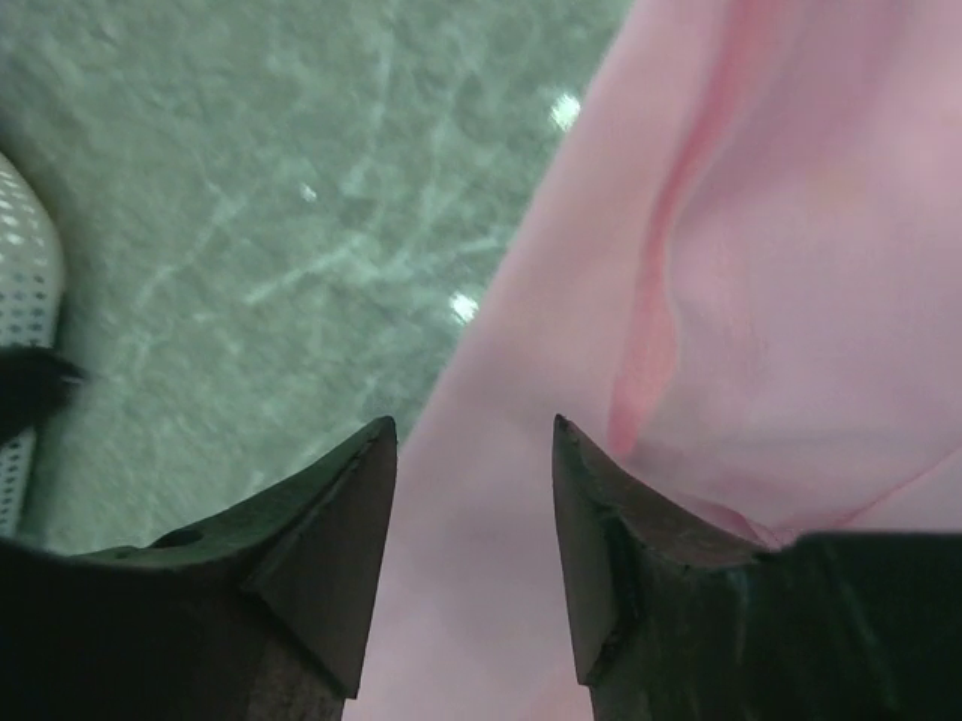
Query: Does hugging the left side of the frame give more or less clearance from the white perforated basket at x=32, y=259 than hugging the right side?
A. more B. less
Result: B. less
Query: If a marble started at the white perforated basket at x=32, y=259 and rolled straight toward the left edge of the photo, would it cross the photo's centre line?
A. no B. yes
Result: A. no
Query: Relative to the pink cloth at x=726, y=289, is steering to the right a move away from or toward it?
A. away from B. toward
Result: B. toward
